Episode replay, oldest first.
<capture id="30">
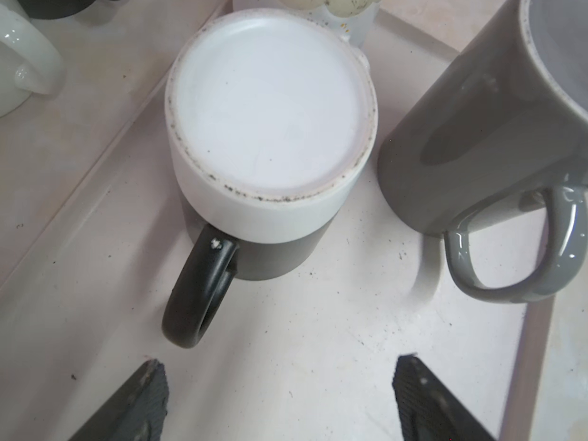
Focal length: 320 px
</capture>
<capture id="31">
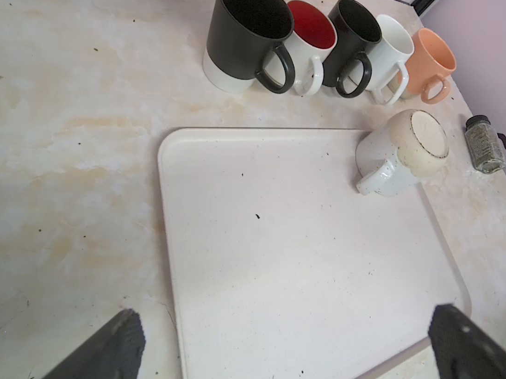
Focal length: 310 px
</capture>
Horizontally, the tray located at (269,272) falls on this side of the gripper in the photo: left
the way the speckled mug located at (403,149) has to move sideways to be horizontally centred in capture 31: left.
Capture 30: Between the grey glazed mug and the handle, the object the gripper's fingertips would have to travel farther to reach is the grey glazed mug.
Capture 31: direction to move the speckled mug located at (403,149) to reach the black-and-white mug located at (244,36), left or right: left
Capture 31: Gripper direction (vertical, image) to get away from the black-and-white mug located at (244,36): down.
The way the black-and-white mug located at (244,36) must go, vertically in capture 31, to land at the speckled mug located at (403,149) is down.
